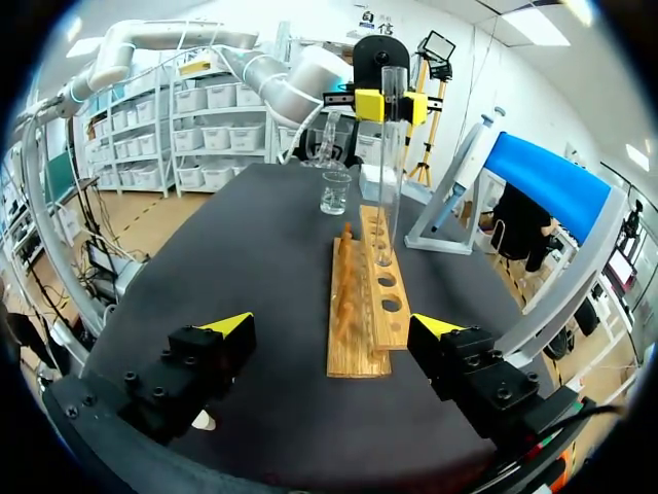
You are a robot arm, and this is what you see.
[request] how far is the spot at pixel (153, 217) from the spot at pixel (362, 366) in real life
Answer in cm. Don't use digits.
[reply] Two hundred thirty-nine centimetres.
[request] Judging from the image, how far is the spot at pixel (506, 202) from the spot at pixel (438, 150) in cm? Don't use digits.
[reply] One hundred twenty-five centimetres.
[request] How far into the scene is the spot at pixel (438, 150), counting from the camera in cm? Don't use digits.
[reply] Two hundred sixteen centimetres.
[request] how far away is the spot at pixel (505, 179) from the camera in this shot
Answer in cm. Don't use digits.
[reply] Twenty-one centimetres.
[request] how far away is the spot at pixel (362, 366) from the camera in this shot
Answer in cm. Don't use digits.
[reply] Twenty centimetres.
